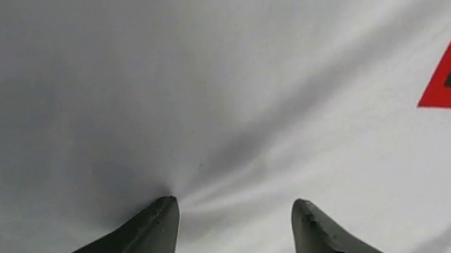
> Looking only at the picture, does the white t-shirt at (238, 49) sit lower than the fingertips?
no
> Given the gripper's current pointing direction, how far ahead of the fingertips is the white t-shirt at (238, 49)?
about 2.4 cm
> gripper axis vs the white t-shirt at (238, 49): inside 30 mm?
no
